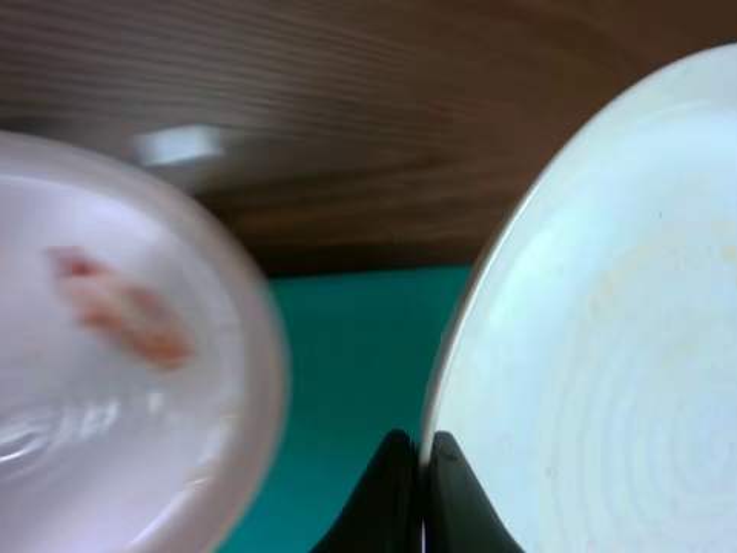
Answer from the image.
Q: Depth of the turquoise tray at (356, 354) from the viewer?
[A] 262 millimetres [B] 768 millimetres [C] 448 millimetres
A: A
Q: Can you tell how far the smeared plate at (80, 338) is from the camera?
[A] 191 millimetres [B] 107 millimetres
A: A
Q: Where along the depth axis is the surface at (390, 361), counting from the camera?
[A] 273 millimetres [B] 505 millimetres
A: A
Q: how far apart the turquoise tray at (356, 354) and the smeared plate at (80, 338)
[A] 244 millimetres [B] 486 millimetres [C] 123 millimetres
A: C
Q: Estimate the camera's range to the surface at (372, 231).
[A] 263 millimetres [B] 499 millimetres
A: A
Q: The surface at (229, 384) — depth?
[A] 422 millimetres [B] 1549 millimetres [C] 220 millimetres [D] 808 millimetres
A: C
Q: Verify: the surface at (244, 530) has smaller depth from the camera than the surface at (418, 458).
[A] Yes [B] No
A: B
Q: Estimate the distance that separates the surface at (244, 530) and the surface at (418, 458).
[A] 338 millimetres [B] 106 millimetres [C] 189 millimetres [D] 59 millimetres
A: C
